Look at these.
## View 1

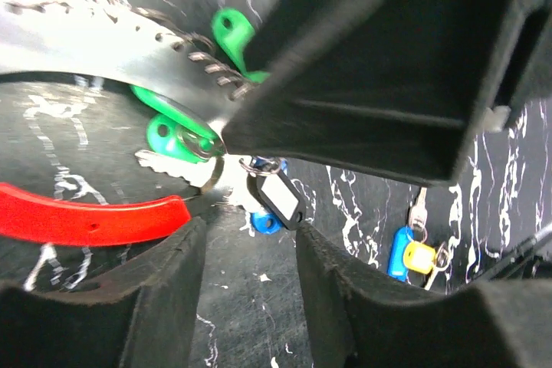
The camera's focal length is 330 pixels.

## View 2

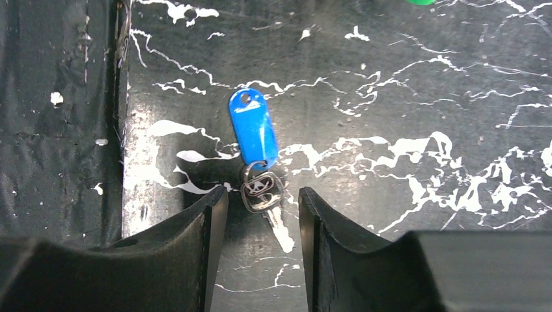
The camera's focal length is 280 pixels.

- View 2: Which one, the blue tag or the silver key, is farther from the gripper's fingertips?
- the blue tag
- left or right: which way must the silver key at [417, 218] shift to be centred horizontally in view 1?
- left
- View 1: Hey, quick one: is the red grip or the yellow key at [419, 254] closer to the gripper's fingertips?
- the red grip
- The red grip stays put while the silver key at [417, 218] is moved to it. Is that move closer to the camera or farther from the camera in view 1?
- closer
